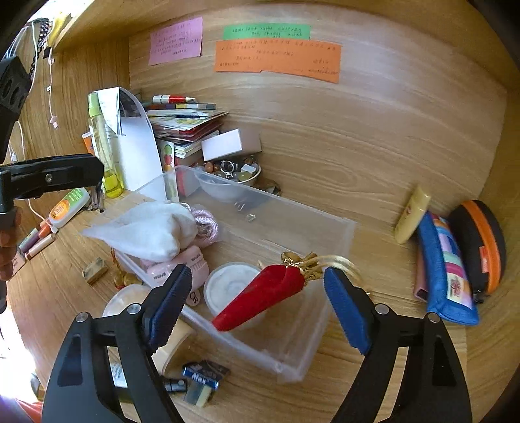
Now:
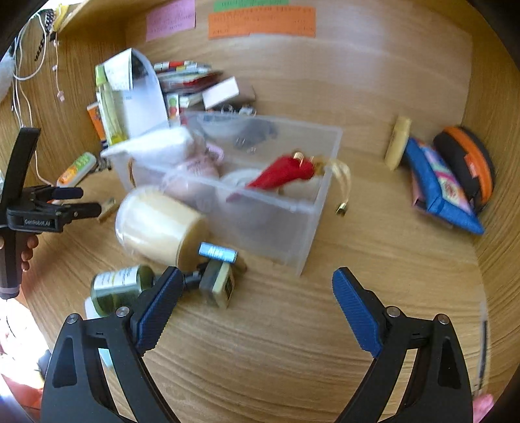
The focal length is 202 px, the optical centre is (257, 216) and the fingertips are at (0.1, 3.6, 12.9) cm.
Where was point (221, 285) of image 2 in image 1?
[203, 403]
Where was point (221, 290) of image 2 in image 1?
[204, 405]
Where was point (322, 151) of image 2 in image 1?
[328, 241]
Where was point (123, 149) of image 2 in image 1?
[102, 238]
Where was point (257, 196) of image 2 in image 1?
[240, 344]
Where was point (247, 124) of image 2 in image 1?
[247, 193]
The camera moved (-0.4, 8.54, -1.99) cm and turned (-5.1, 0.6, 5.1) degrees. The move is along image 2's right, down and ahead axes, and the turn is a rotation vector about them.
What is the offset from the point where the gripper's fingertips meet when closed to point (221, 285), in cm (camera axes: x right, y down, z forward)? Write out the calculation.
In image 1: (203, 403)
Lens distortion: too large to triangulate
Depth ≈ 13.0 cm
Right of the camera ≈ -2.4 cm
Down from the camera ≈ 4.6 cm
From the fingertips = (right, down, depth) − fingertips = (-2.4, 4.6, 13.0) − (0.1, 3.6, 12.9) = (-2.5, 1.0, 0.1) cm
Between the fingers? maybe
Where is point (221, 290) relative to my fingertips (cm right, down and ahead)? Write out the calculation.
In image 1: (204, 405)
Lens distortion: too large to triangulate
Depth ≈ 12.9 cm
Right of the camera ≈ -2.4 cm
Down from the camera ≈ 5.0 cm
From the fingertips = (right, down, depth) − fingertips = (-2.4, 5.0, 12.9) − (0.1, 3.6, 12.9) = (-2.5, 1.4, 0.0) cm
Between the fingers? maybe
